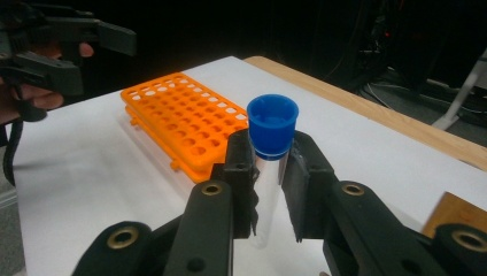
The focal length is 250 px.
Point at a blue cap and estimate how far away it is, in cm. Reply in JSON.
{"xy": [272, 110], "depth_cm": 7.1}
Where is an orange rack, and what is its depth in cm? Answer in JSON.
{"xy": [186, 116], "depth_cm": 36.6}
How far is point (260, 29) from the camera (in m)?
1.58
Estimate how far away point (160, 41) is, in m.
1.12
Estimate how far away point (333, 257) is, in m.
0.07
